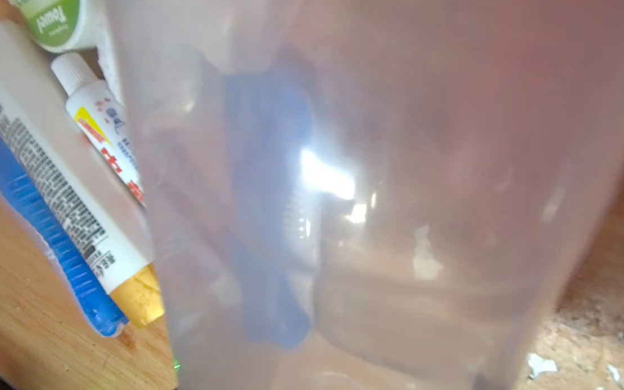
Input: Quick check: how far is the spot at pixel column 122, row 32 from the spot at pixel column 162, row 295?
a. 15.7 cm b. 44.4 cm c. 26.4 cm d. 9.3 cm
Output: d
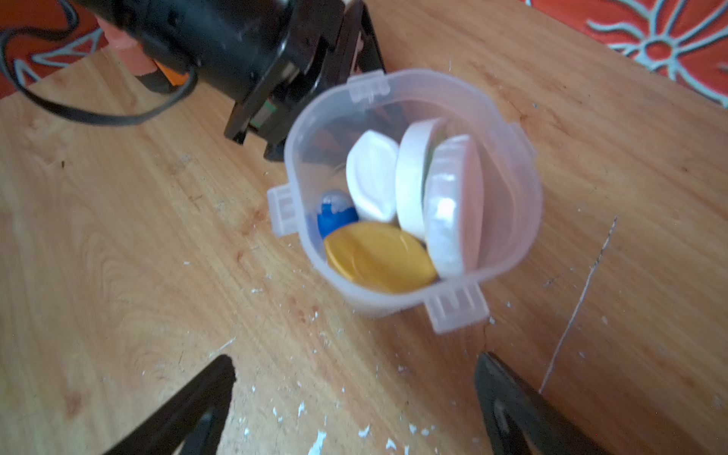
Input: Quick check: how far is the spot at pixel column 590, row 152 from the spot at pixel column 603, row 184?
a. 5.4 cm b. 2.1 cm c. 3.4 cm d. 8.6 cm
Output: c
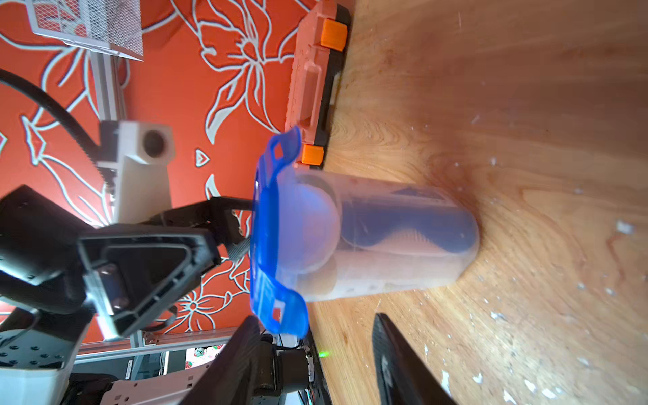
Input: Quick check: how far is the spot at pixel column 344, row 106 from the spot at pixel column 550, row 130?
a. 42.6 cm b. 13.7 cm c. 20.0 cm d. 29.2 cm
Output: d
